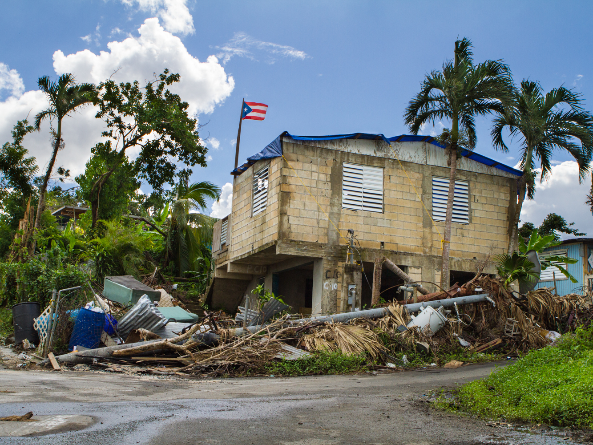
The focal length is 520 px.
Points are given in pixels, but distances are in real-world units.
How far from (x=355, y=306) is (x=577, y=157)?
852cm

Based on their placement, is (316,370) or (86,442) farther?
(316,370)

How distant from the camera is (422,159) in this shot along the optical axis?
1677cm

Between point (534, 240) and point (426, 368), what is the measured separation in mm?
6009

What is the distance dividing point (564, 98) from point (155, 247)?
717 inches

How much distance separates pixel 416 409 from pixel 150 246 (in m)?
17.6

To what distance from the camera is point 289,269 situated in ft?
61.3

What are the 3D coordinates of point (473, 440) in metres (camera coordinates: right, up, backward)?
(1.53, -1.87, -4.48)

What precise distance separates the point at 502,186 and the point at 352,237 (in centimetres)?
600

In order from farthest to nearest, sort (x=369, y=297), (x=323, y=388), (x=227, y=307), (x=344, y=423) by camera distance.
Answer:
(x=227, y=307) > (x=369, y=297) > (x=323, y=388) > (x=344, y=423)

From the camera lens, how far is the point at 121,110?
21741mm

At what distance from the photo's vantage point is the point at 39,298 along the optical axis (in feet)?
49.6

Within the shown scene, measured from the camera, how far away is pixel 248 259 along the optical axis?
57.9 feet

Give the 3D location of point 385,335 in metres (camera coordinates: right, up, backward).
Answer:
(2.01, -2.56, -11.76)

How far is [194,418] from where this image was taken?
5.02 metres

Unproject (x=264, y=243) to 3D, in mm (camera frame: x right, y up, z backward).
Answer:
(-988, -630, -15827)

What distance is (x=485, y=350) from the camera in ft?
40.0

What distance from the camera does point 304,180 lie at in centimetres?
1541

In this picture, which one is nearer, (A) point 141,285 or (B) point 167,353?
(B) point 167,353

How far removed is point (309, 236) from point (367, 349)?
4.77 meters

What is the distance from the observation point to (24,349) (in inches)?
498

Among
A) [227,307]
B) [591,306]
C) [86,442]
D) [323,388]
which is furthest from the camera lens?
[227,307]

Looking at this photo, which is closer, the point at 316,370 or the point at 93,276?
the point at 316,370
